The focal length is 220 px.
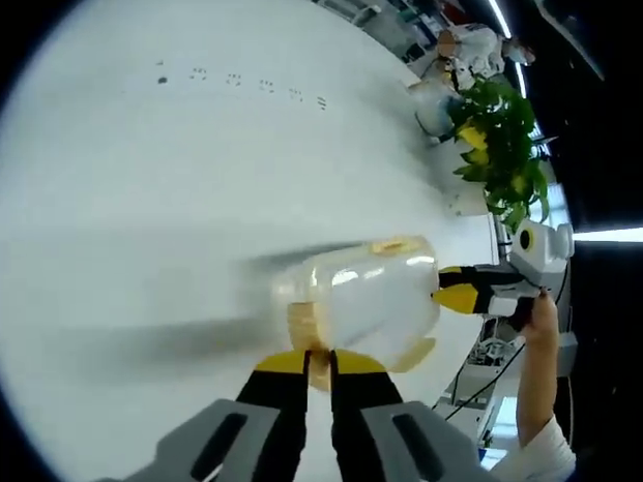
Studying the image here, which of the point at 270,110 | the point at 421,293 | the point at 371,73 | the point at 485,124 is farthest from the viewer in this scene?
the point at 371,73

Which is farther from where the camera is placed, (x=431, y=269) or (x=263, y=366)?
(x=431, y=269)

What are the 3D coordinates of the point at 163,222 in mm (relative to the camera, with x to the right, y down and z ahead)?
(-120, -15, 133)

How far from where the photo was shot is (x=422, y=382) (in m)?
0.314

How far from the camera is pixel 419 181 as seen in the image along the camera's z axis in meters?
0.405

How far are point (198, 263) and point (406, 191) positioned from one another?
33.7 centimetres

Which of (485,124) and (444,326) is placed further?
(444,326)

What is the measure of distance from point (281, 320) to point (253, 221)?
8.9 centimetres

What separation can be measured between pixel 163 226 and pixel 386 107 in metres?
0.464

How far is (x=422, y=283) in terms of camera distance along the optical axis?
18.9 cm

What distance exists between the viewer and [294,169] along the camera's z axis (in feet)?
0.711

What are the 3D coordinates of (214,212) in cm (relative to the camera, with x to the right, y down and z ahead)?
(-8.6, -2.3, 16.1)

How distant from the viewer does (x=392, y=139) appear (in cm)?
37.0

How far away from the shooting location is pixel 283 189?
205mm

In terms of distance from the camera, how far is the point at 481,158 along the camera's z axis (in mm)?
314

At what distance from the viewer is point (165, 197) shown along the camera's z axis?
13.6 centimetres

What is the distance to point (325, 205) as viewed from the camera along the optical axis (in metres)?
0.234

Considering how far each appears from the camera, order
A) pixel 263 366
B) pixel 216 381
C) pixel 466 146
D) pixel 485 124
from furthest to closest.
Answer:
pixel 466 146
pixel 485 124
pixel 216 381
pixel 263 366

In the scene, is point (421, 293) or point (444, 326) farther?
point (444, 326)

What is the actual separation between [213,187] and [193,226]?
0.037 meters

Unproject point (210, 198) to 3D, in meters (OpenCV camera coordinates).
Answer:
(-0.091, -0.036, 0.160)

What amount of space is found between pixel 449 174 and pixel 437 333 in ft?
1.178

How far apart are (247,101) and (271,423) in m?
0.262
